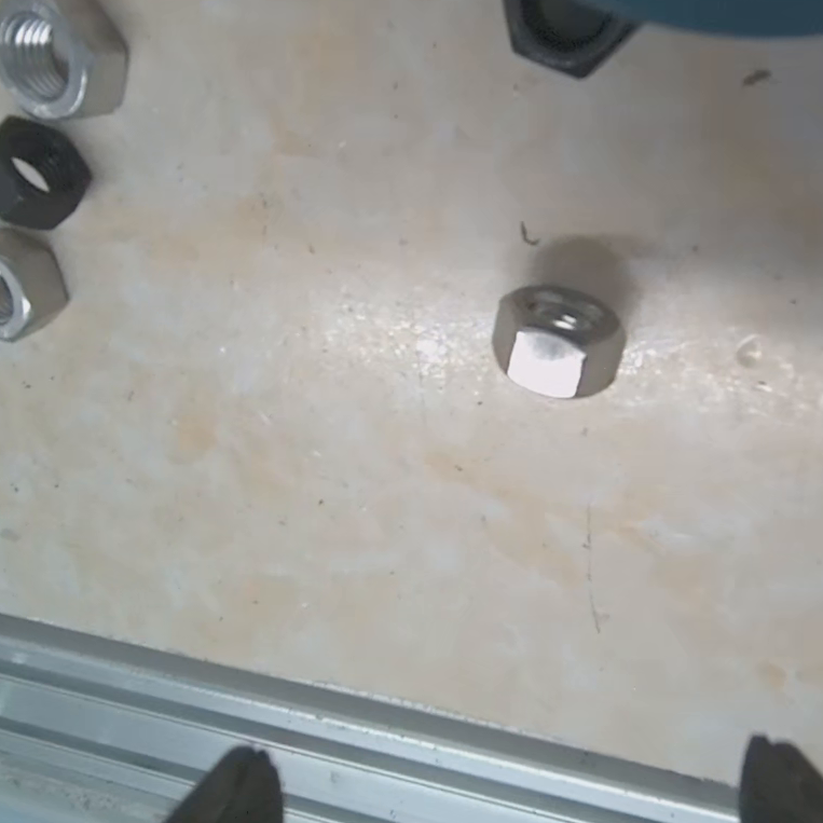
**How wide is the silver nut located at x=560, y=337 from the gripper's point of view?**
2.6 centimeters.

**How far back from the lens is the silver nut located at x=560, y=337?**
14.4 centimeters.

